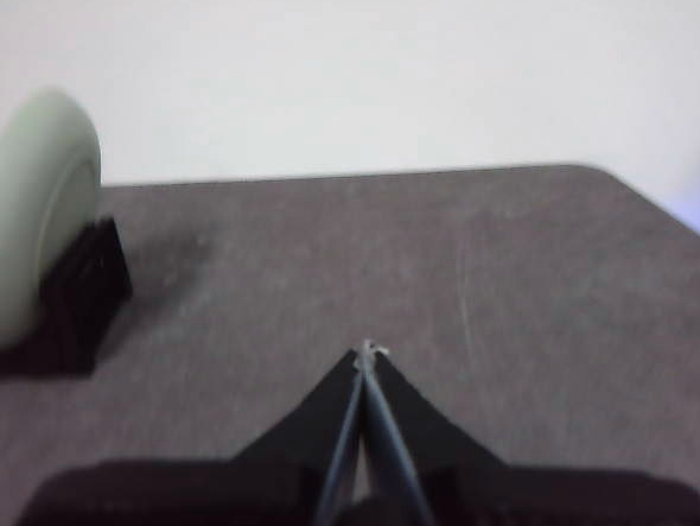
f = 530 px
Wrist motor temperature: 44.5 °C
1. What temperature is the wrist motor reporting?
The wrist motor is reporting 44.5 °C.
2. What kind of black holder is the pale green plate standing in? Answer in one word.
Rack
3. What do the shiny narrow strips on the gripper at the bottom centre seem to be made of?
They seem to be made of metal.
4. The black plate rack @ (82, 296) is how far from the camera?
40.5 cm.
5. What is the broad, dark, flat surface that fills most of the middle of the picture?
A table top
